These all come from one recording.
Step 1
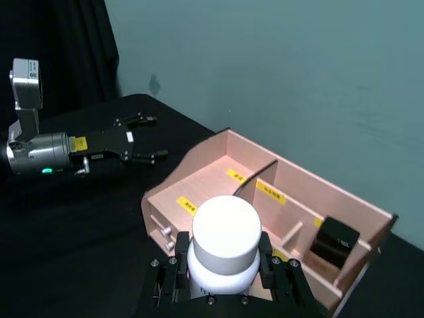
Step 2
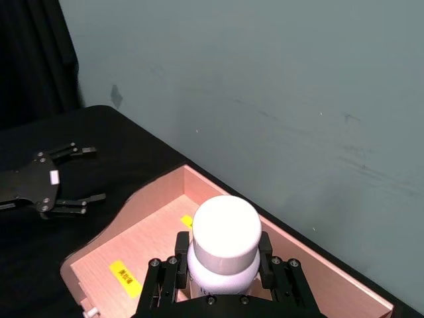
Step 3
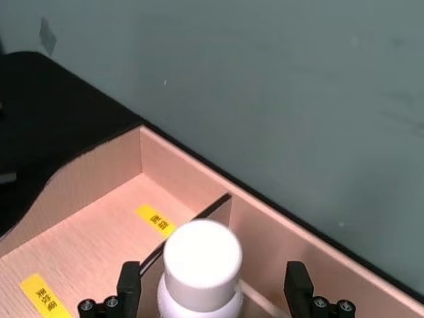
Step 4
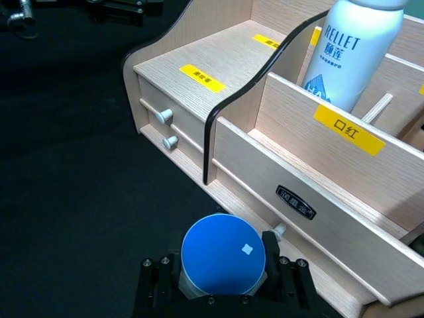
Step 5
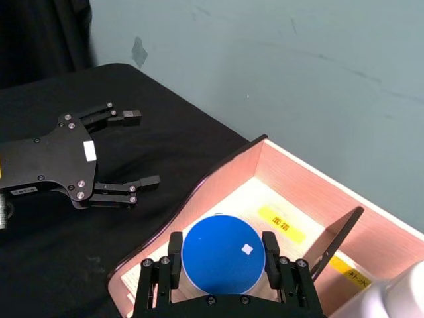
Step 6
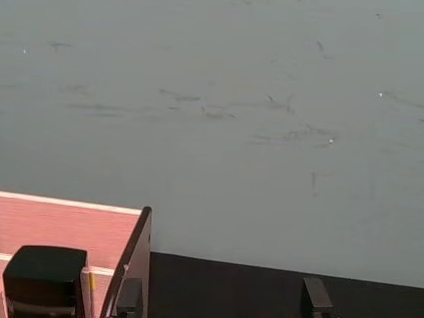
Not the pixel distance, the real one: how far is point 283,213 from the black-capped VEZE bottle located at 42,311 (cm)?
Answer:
29.1
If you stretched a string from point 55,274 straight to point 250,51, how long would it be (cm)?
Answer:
26.3
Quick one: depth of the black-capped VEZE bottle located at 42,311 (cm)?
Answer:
19.9
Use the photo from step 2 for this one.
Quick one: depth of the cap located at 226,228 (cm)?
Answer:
12.5
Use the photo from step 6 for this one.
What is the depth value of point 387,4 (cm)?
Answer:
34.7
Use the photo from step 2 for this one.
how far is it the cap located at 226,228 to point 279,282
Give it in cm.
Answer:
3.9
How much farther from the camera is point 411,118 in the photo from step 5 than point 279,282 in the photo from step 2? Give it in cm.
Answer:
16.3
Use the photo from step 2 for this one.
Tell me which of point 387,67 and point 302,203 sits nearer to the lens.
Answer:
point 387,67
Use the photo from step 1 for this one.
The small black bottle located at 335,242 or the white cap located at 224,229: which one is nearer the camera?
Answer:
white cap
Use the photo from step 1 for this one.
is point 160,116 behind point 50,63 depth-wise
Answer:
No
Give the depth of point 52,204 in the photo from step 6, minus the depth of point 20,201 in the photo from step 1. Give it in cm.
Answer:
-21.7
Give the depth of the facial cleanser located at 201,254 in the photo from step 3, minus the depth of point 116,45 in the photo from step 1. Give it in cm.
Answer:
-77.1
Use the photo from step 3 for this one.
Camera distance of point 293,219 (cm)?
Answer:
44.4
